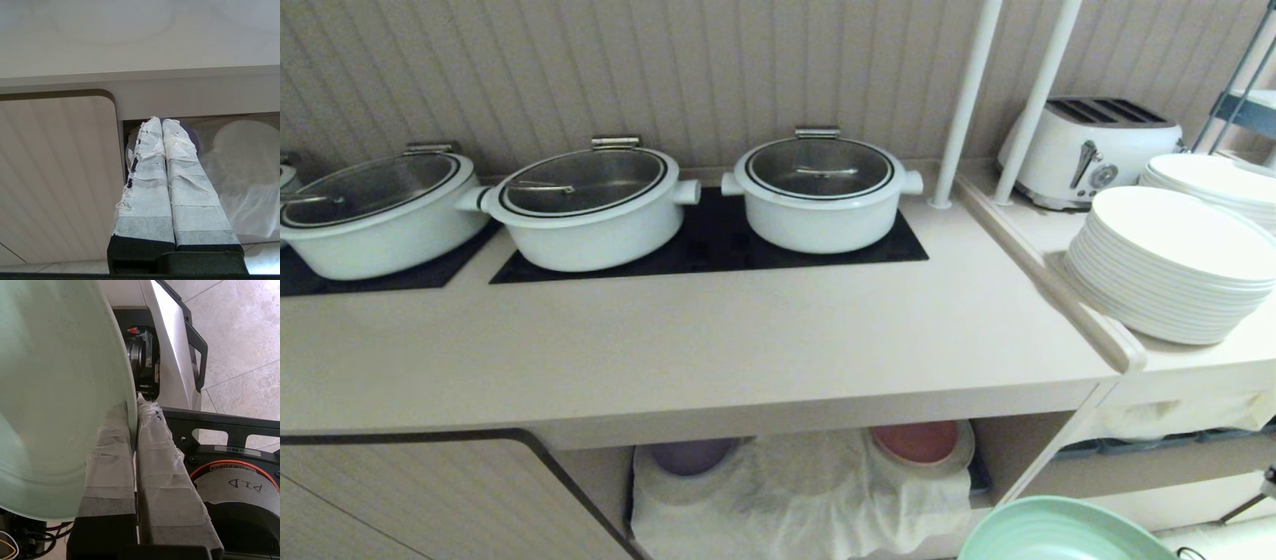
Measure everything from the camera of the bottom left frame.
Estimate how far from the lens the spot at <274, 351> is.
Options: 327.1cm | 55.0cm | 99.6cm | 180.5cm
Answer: 99.6cm
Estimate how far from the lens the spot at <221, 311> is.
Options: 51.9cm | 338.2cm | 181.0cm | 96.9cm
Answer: 96.9cm
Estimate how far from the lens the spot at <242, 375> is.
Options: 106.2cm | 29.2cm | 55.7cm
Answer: 106.2cm
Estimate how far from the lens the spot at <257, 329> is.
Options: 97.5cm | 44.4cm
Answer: 97.5cm
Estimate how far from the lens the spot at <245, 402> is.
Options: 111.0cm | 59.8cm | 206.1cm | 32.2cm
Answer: 111.0cm
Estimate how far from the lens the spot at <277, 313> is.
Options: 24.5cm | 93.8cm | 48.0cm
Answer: 93.8cm
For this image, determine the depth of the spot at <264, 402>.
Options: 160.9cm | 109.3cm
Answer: 109.3cm
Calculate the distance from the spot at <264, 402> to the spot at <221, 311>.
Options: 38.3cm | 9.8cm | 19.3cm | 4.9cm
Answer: 38.3cm
